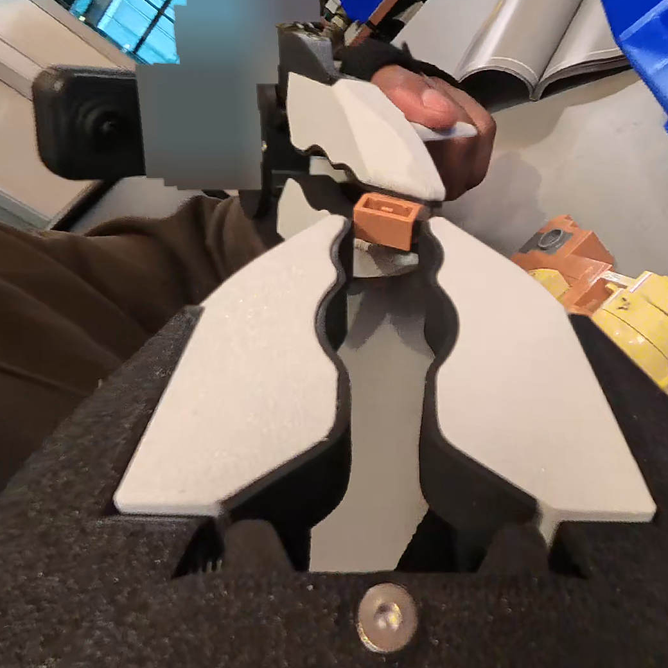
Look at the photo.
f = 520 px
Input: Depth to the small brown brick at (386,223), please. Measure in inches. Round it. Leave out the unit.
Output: 5
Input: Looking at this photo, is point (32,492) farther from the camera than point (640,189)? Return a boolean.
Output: false
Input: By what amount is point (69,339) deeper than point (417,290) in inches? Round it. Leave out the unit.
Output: 2
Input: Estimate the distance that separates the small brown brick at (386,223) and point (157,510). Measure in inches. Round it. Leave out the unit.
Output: 3
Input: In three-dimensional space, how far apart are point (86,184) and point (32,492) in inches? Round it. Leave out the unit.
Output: 132
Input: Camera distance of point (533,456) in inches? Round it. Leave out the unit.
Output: 3
